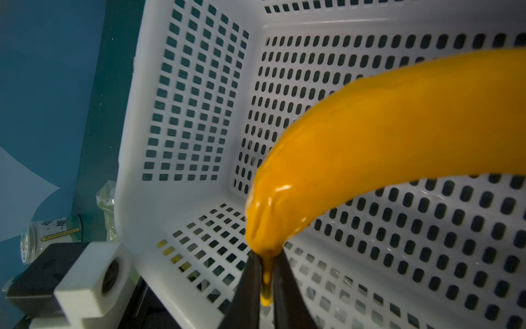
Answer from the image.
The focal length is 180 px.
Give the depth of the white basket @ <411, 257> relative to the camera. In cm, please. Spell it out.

fourteen centimetres

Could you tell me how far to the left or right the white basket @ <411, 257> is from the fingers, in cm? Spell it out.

right eleven centimetres

